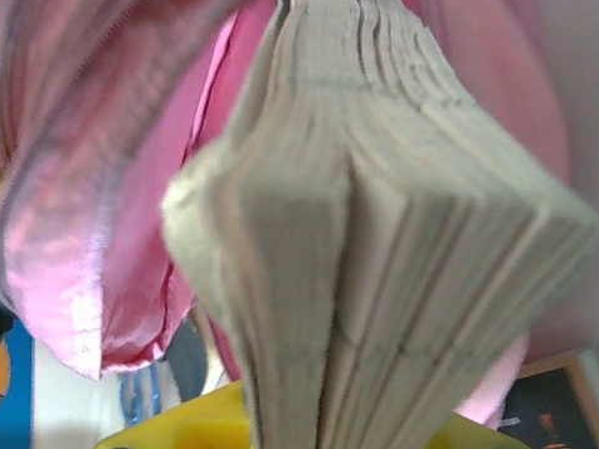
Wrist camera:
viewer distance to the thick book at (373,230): 0.05 metres
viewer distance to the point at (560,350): 0.23 metres
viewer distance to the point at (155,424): 0.07 metres
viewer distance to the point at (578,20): 0.23 metres
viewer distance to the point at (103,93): 0.15 metres
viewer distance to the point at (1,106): 0.16 metres
